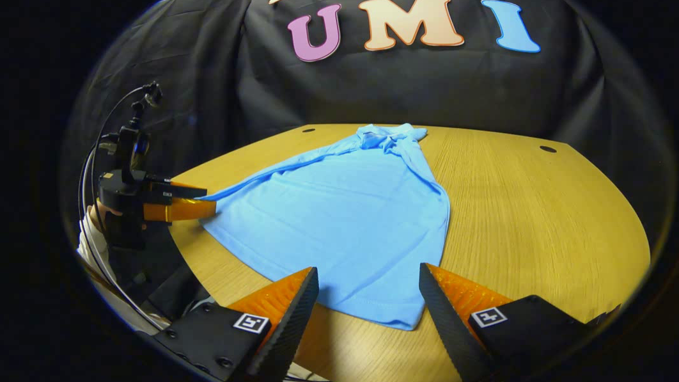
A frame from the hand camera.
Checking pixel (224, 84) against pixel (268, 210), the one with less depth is pixel (268, 210).
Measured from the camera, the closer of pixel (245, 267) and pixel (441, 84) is pixel (245, 267).
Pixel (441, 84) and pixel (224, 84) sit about 39.1 inches from each other.
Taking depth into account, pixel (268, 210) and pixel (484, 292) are 11.4 inches apart.
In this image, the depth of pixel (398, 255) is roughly 7.3 inches.
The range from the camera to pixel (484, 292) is 3.3 inches.
